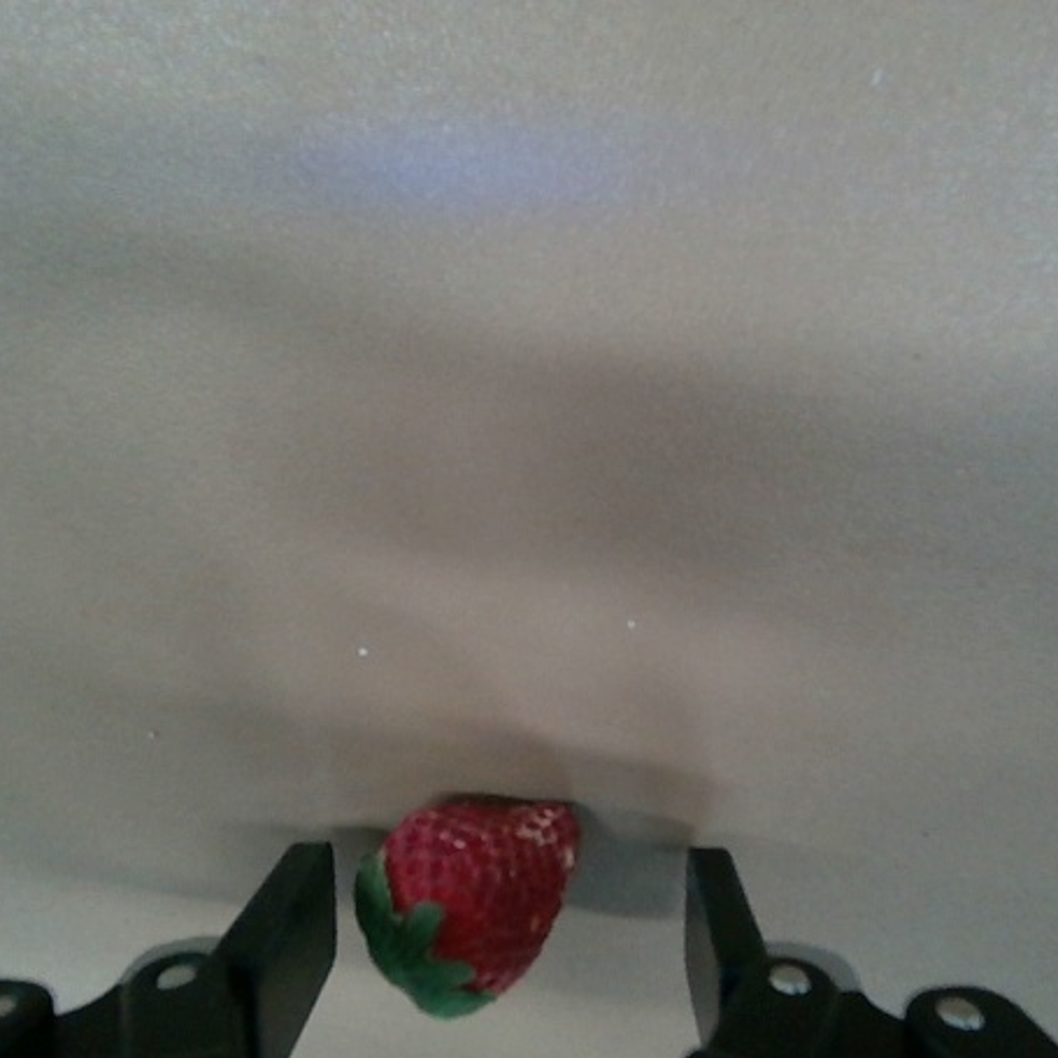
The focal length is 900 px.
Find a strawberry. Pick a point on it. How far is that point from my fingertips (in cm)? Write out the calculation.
Where the fingertips would meet: at (516, 889), depth ≈ 16.4 cm
Strawberry: at (459, 896), depth ≈ 13.4 cm
Ahead = object depth - fingertip depth = 13.4 - 16.4 = -3.0 cm
Right of the fingertips ≈ -0.7 cm
Down from the fingertips ≈ -1.0 cm
Straight-line distance = sqrt(ahead^2 + right^2 + down^2) = sqrt((-3.0)^2 + (-0.7)^2 + (-1.0)^2) = 3.2 cm
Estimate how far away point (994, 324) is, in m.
0.124
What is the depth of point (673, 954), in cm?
16.5
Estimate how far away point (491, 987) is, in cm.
13.7
